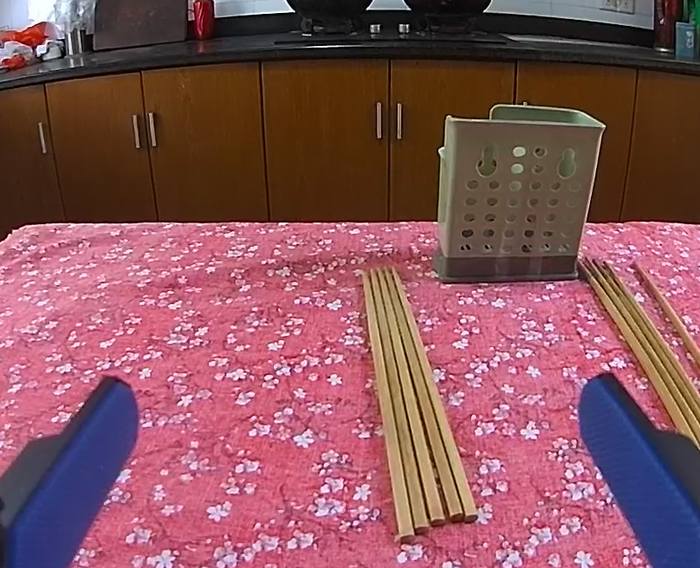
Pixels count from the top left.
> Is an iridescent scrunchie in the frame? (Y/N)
N.
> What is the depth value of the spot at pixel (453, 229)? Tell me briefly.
About 0.435m from the camera.
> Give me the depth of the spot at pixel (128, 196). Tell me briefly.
Its depth is about 1.648m.
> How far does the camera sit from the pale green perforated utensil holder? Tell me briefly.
Roughly 0.417m.
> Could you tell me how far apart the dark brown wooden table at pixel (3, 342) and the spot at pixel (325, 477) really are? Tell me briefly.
I can't see the dark brown wooden table here.
